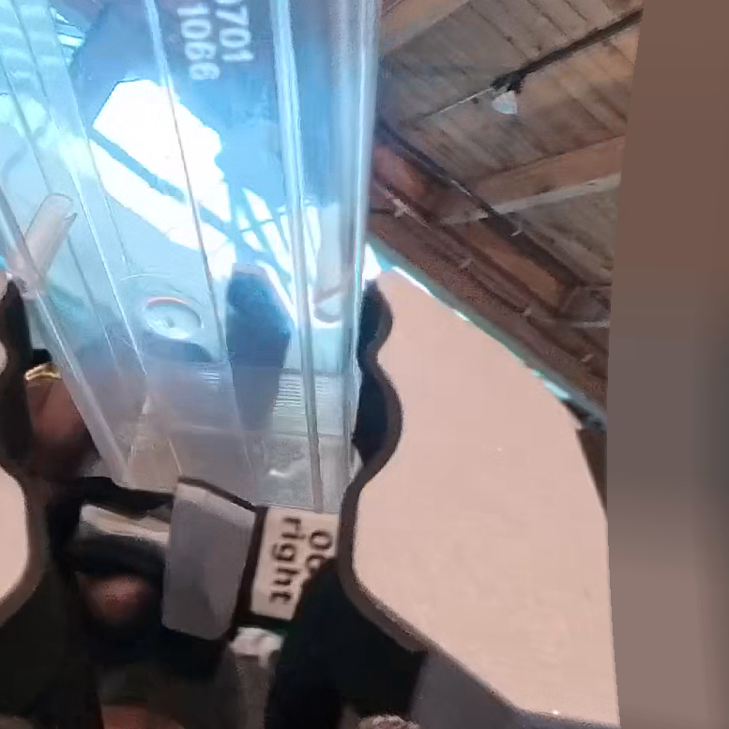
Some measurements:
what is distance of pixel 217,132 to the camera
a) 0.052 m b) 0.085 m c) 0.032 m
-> b
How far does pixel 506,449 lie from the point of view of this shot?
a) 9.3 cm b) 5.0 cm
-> a
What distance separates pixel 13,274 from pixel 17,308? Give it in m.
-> 0.005 m
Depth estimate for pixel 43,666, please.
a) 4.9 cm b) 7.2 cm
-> b
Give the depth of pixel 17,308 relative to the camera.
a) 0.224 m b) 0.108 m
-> b
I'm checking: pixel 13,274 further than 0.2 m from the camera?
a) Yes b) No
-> b
